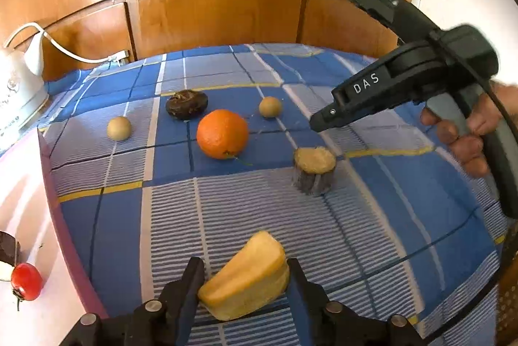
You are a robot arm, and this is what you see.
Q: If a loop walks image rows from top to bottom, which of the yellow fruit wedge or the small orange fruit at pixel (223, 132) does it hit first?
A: the small orange fruit
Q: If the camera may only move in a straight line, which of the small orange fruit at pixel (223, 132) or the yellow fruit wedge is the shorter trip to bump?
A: the yellow fruit wedge
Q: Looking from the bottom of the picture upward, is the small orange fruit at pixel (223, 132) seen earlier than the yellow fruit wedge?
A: no
